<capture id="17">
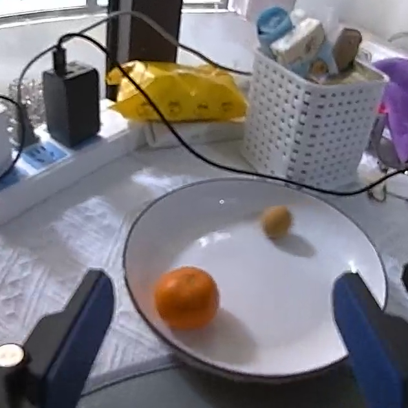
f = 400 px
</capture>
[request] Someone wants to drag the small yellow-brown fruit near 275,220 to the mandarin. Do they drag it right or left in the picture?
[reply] left
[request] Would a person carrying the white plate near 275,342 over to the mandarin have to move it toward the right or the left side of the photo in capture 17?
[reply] left
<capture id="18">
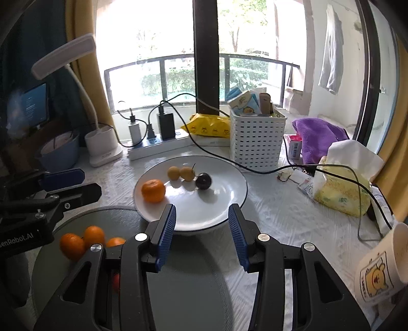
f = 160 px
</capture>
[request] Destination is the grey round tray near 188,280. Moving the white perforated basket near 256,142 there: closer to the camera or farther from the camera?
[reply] closer
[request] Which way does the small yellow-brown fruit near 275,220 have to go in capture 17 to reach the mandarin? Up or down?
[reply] down
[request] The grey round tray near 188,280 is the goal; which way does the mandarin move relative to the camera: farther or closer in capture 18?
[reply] closer
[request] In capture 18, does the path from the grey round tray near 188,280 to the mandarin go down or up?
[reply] up
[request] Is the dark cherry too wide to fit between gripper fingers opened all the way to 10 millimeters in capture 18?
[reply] yes
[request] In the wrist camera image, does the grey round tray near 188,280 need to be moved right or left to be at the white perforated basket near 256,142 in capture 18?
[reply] right
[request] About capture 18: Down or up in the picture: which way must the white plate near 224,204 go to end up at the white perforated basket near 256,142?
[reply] up
